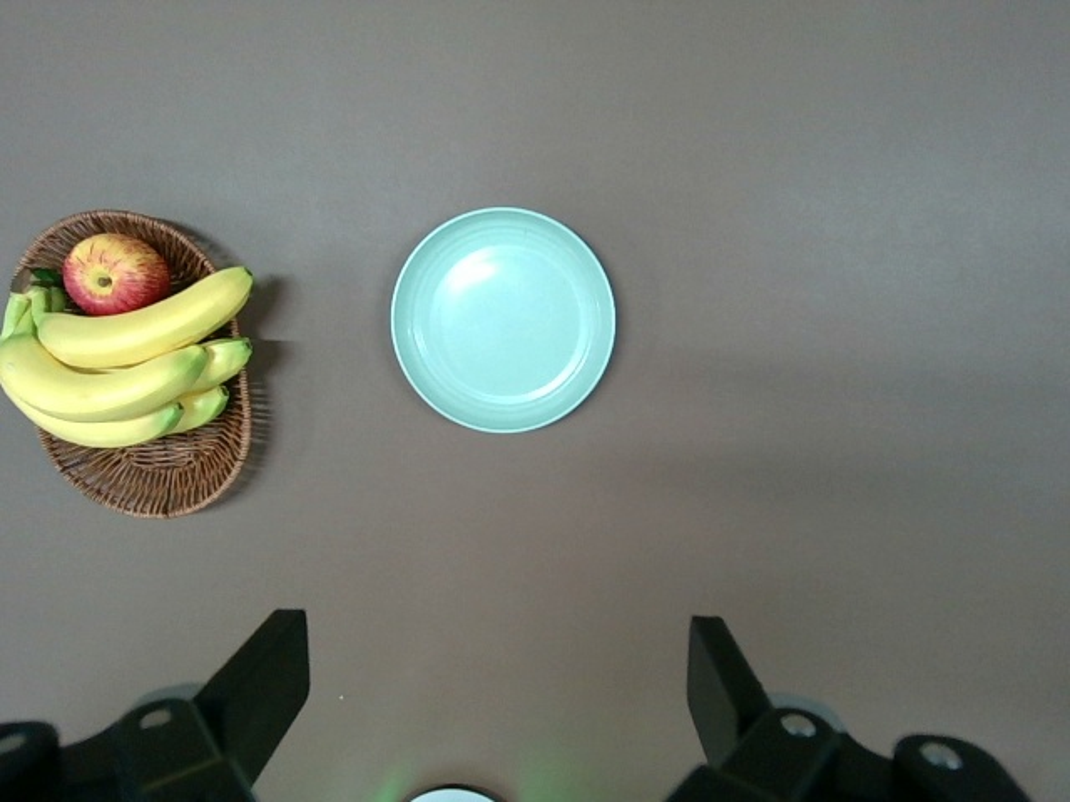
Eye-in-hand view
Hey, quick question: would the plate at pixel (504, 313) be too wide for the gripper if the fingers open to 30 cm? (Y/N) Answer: N.
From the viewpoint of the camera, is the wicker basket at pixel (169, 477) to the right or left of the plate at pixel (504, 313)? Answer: left
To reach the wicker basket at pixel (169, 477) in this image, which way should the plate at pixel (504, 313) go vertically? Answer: down
